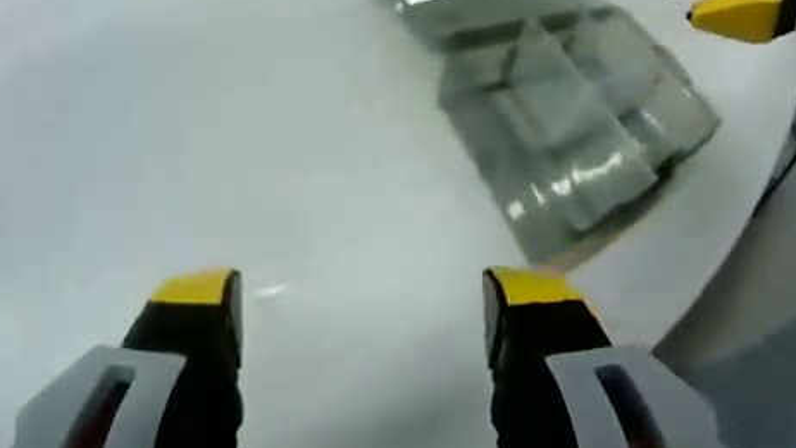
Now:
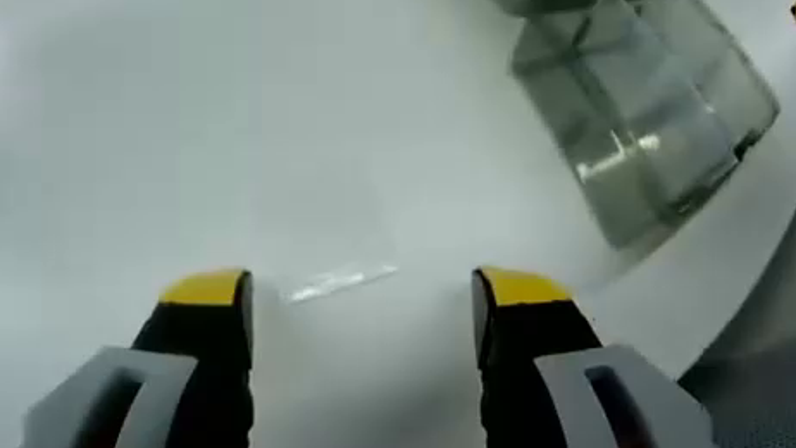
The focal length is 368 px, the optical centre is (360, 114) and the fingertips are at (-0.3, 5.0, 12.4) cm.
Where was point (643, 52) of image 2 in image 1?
[565, 81]
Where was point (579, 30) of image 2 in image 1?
[505, 62]
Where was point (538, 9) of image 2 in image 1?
[460, 46]
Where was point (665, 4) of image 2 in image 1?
[598, 31]
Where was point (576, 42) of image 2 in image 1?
[503, 73]
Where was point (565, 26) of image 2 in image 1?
[489, 60]
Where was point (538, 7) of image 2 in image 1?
[460, 44]
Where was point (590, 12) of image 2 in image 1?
[515, 45]
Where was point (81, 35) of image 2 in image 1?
[59, 62]
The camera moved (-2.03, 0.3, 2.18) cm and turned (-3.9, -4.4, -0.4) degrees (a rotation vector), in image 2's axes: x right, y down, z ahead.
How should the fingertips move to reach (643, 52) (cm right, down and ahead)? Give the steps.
Same point in image 1: (565, 81)
Lens distortion: too large to triangulate
Depth ≈ 14.0 cm
Right of the camera ≈ 14.0 cm
Down from the camera ≈ -3.1 cm
Offset = (right, down, depth) - fingertips = (14.0, -3.1, 14.0) - (-0.3, 5.0, 12.4) = (14.3, -8.1, 1.6) cm
Between the fingers? no
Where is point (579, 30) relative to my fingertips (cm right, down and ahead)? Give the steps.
Same point in image 1: (505, 62)
Lens distortion: too large to triangulate
Depth ≈ 17.9 cm
Right of the camera ≈ 12.6 cm
Down from the camera ≈ -4.8 cm
Offset = (right, down, depth) - fingertips = (12.6, -4.8, 17.9) - (-0.3, 5.0, 12.4) = (12.9, -9.8, 5.5) cm
Between the fingers? no
